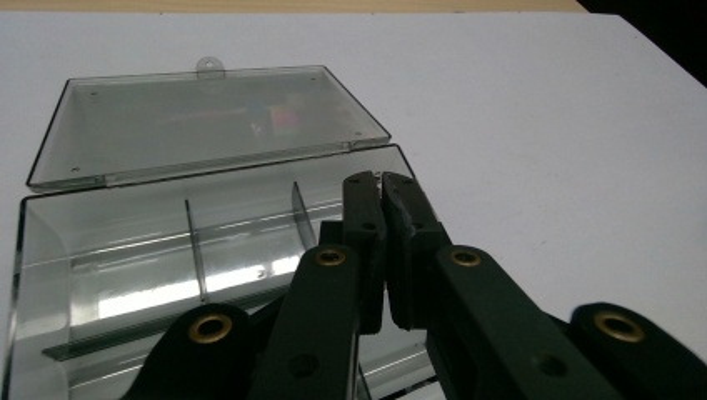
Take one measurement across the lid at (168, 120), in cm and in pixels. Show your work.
Actual span ≈ 18.6 cm
Opposite edges: (44, 140), (350, 93)
Apparent span = √((350 - 44)² + (140 - 93)²) = 310 px
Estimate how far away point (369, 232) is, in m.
0.082
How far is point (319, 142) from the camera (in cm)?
23.9
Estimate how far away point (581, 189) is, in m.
0.294
